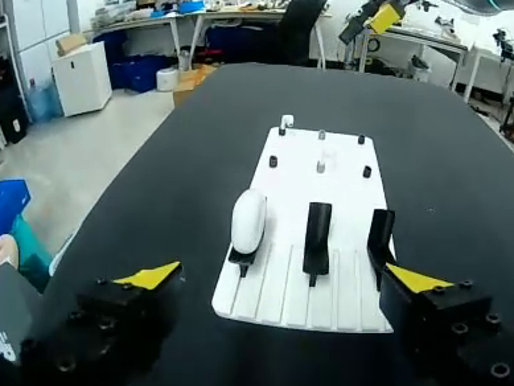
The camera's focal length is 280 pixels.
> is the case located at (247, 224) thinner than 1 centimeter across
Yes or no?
no
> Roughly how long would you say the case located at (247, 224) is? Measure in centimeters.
close to 5 centimeters
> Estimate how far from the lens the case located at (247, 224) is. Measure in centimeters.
About 22 centimeters.
